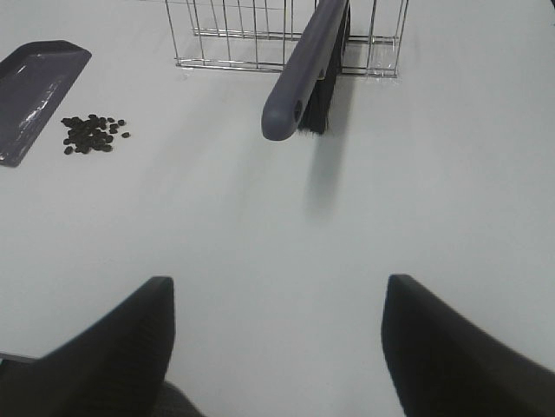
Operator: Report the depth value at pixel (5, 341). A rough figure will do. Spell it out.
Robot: thirty-six centimetres
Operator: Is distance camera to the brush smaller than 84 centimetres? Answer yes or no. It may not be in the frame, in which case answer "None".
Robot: yes
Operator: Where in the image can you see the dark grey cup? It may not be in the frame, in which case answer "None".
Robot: None
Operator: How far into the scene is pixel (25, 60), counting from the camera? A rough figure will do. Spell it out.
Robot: sixty-one centimetres
